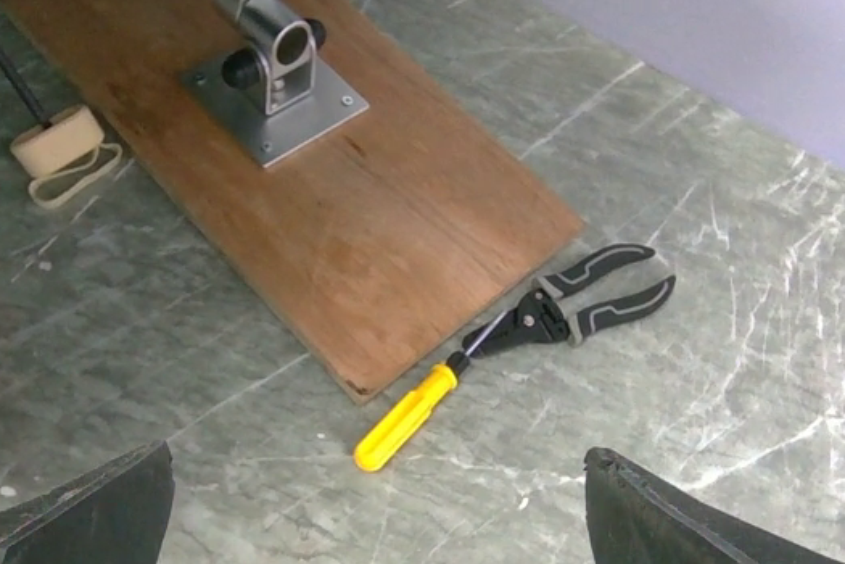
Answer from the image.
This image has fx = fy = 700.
Are my finger tips less than 200 mm off from the thin black shaft @ x=5, y=63? Format: JSON
=> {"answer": false}
How much does the wrist need to advance for the fingertips to be even with the wooden board @ x=380, y=236? Use millimeters. Format: JSON
=> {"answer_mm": 293}
